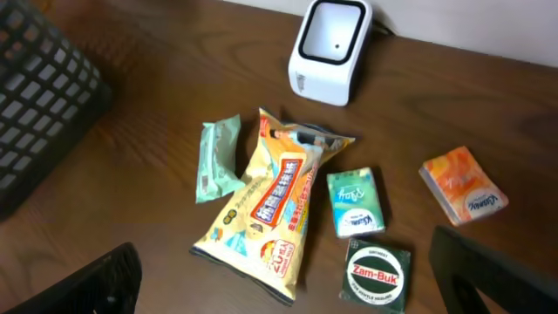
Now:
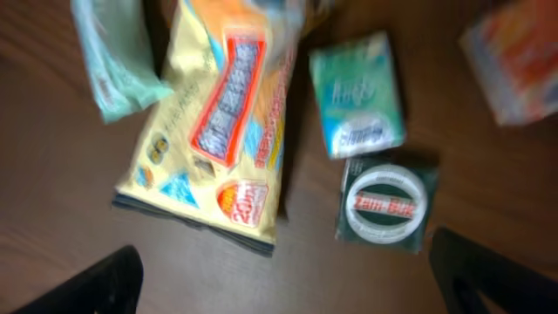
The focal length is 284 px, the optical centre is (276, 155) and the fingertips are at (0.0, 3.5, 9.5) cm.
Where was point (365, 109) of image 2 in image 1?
[359, 204]
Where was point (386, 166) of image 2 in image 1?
[375, 246]
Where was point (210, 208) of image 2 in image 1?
[254, 256]
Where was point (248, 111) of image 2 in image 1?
[288, 194]
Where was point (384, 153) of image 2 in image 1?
[373, 238]
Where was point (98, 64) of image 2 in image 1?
[207, 167]
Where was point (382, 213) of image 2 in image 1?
[373, 279]
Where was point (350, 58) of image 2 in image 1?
[350, 174]
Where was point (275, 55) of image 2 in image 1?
[307, 165]
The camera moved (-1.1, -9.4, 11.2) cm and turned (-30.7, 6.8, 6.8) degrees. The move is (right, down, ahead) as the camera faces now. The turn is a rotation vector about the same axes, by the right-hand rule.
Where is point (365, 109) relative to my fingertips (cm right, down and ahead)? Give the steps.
Same point in image 1: (359, 204)
Lens distortion: small
Corrected for the turn = (359, 204) rotated by (30.7, -6.8, -6.8) degrees = (323, 39)
Shift in y = 39 - 109 = -70 px
Pixels from centre = 39 - 155 = -116 px
Depth = (focal length * move down - pixels from centre * move ahead) / shift = (284 * (-9.4) - (-116) * 11.2) / (-70) = (-2669.6 - (-1299.2)) / (-70) = -1370.4 / (-70) = 19.6 cm
Right of the camera = (x - centre x) * depth / focal length = (365 - 276) * 19.6 / 284 = 6.1 cm
Down from the camera = (y - centre y) * depth / focal length = (109 - 155) * 19.6 / 284 = -3.2 cm
From the fingertips = (right, down, depth) - fingertips = (6.1, -3.2, 19.6) - (0.0, 3.5, 9.5) = (6.1, -6.7, 10.1) cm
Between the fingers? no
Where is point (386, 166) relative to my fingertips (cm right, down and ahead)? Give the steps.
Same point in image 1: (375, 246)
Lens distortion: small
Corrected for the turn = (375, 246) rotated by (30.7, -6.8, -6.8) degrees = (337, 80)
Shift in y = 80 - 166 = -86 px
Pixels from centre = 80 - 155 = -75 px
Depth = (focal length * move down - pixels from centre * move ahead) / shift = (284 * (-9.4) - (-75) * 11.2) / (-86) = (-2669.6 - (-840)) / (-86) = -1829.6 / (-86) = 21.3 cm
Right of the camera = (x - centre x) * depth / focal length = (386 - 276) * 21.3 / 284 = 8.2 cm
Down from the camera = (y - centre y) * depth / focal length = (166 - 155) * 21.3 / 284 = 0.8 cm
From the fingertips = (right, down, depth) - fingertips = (8.2, 0.8, 21.3) - (0.0, 3.5, 9.5) = (8.2, -2.7, 11.8) cm
Between the fingers? no
